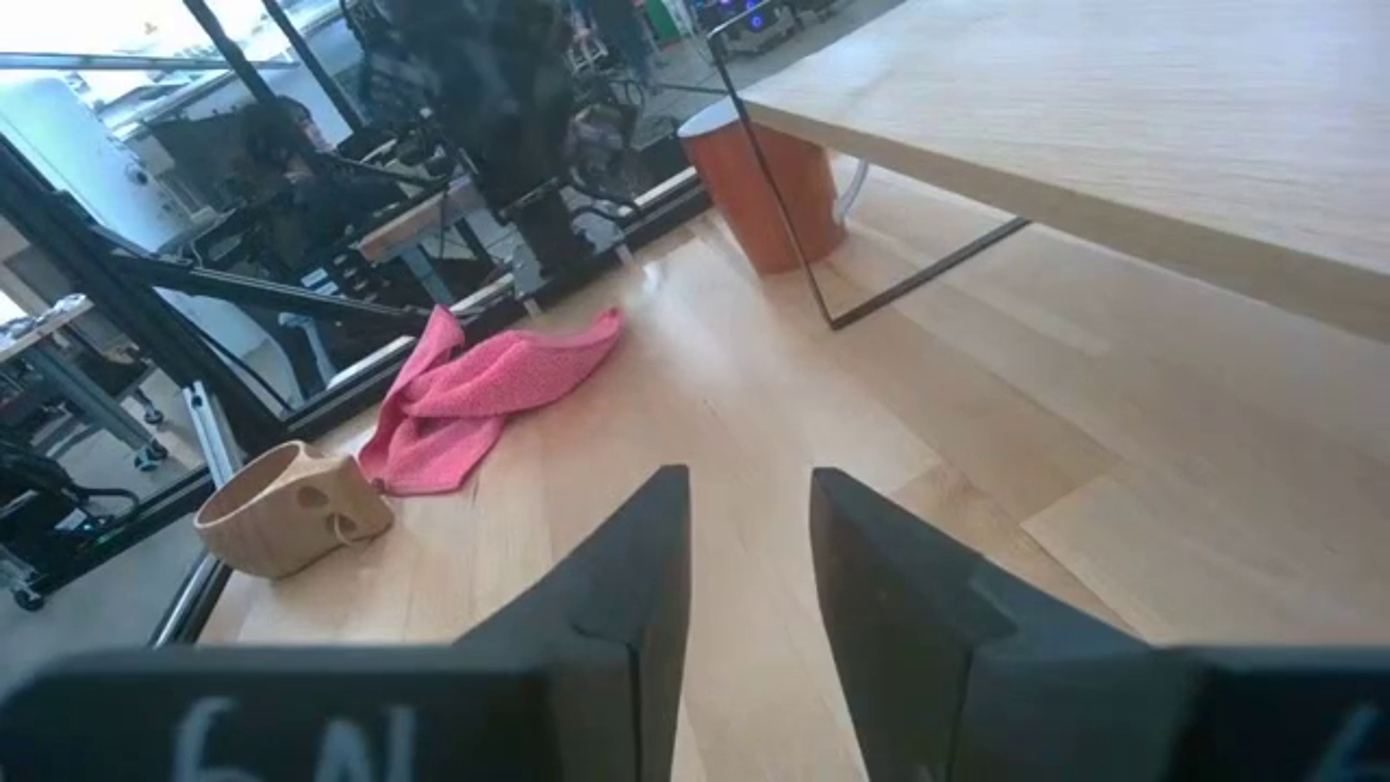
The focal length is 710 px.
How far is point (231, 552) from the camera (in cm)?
48.9
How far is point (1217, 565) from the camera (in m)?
0.219
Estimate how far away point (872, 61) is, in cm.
31.4
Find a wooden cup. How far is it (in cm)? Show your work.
Pixel: (300, 507)
Edge pixels: (209, 549), (360, 473)
Size in the image = √((360 - 209)² + (549 - 473)²) = 169 px
Actual size ≈ 12.0 cm
Distance = focal length × actual size / size in the image = 710 × 12.0 / 169 = 50.4 cm
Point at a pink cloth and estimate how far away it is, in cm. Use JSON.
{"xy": [450, 402], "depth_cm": 54.0}
